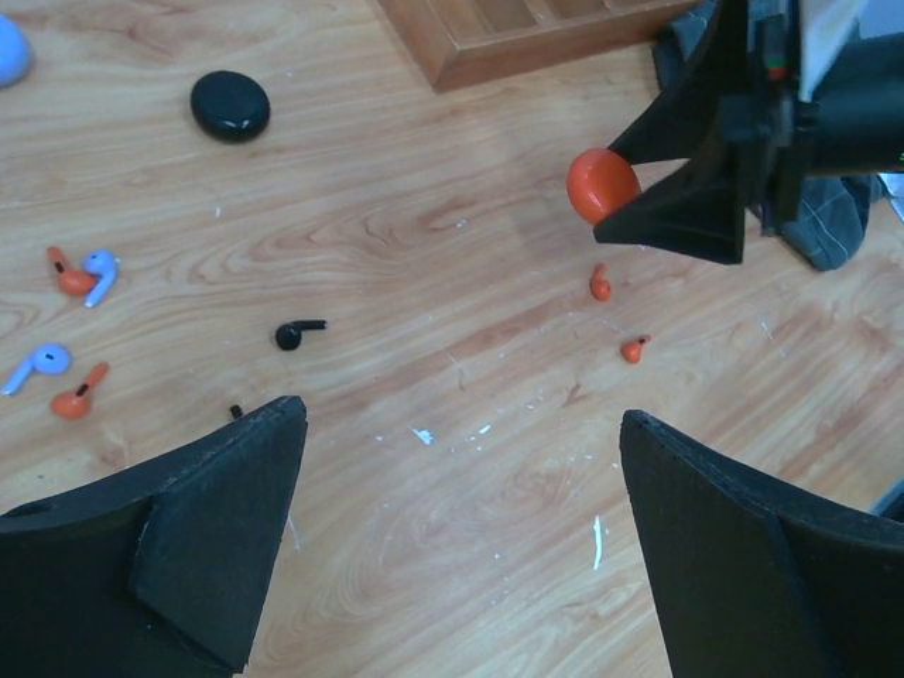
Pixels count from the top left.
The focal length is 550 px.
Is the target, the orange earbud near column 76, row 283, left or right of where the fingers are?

left

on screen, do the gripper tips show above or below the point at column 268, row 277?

below

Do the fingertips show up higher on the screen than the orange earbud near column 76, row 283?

no

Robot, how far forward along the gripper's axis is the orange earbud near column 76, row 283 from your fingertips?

12.9 centimetres

